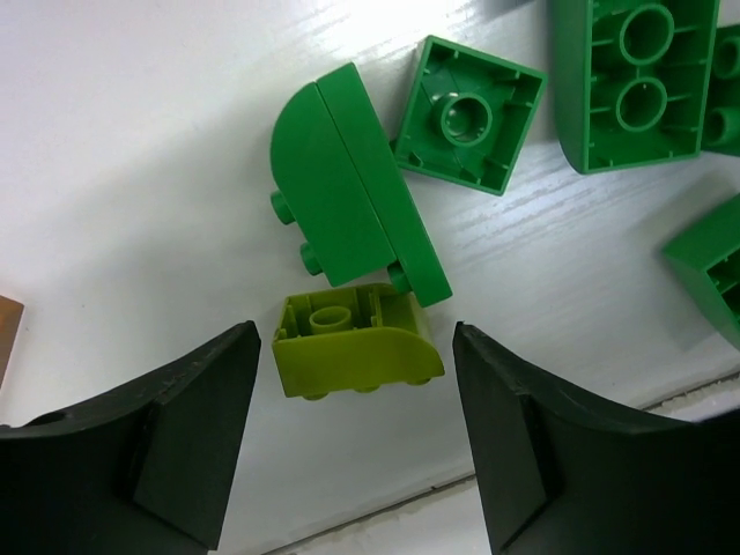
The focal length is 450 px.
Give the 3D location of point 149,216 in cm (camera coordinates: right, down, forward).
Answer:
(-7.0, -1.9, 14.1)

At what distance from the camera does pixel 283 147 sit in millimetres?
106

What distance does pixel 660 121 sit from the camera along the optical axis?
0.397ft

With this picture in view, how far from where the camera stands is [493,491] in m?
0.11

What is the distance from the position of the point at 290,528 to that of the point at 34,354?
0.402 ft

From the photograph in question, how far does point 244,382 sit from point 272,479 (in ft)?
0.23

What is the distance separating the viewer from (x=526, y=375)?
0.322ft

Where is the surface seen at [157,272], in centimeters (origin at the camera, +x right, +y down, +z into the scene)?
(-7.1, -0.2, 14.8)

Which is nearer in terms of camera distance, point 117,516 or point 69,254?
point 117,516

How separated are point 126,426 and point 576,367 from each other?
151 mm

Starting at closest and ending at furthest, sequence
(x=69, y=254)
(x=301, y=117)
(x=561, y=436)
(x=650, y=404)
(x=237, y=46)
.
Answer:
(x=561, y=436), (x=301, y=117), (x=237, y=46), (x=69, y=254), (x=650, y=404)

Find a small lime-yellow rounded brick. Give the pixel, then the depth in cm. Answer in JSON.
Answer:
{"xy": [359, 359], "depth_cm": 13.0}

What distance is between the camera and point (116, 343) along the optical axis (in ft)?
0.52

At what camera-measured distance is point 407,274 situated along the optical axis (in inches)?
4.69

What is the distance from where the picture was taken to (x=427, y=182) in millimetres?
140

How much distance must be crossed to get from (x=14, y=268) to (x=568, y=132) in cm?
17.5

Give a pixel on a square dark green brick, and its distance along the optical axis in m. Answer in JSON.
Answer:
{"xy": [468, 116], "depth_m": 0.121}

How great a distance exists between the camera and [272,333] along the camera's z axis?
15.8cm

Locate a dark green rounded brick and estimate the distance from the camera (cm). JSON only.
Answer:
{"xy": [347, 191], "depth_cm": 11.0}
